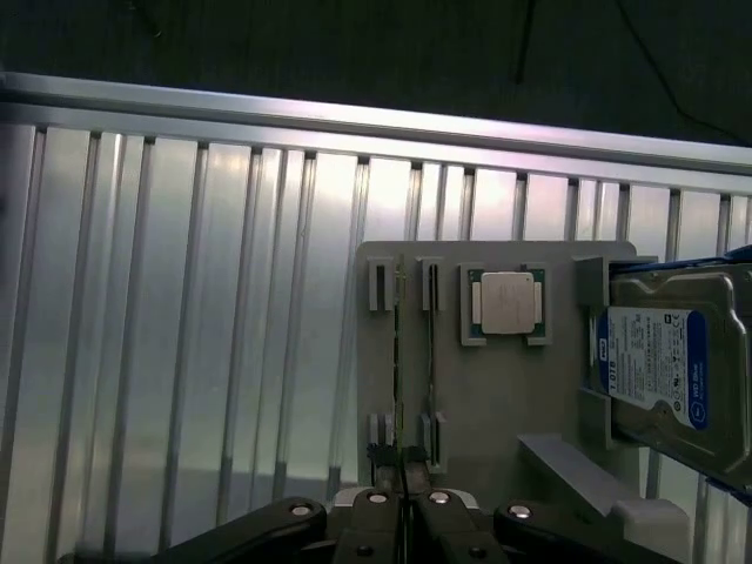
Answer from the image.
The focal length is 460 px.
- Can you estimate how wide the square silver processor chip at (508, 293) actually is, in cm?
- 3.8 cm
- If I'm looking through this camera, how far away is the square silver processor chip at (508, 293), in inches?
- 12.7 in
